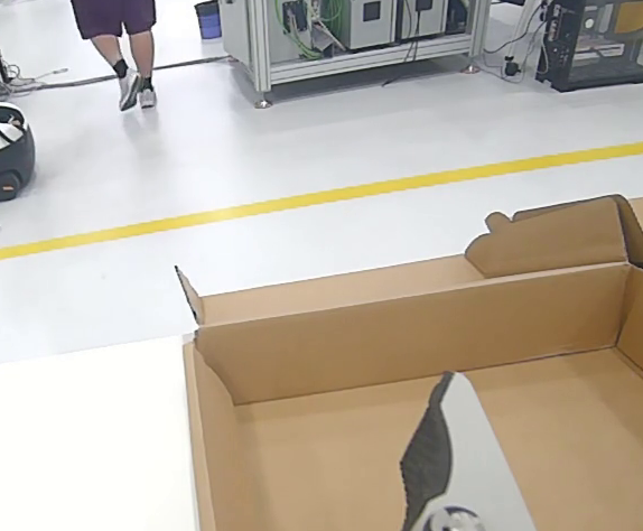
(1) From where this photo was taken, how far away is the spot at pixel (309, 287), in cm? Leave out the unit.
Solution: 63.7
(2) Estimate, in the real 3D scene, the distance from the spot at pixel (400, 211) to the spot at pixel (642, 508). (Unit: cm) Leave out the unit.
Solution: 177.0
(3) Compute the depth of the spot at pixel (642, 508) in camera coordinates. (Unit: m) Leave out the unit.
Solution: 0.336
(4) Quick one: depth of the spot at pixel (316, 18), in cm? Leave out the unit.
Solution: 313.5
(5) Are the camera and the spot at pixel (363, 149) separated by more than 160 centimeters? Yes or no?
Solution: yes
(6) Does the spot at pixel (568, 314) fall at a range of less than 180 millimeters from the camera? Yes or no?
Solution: no
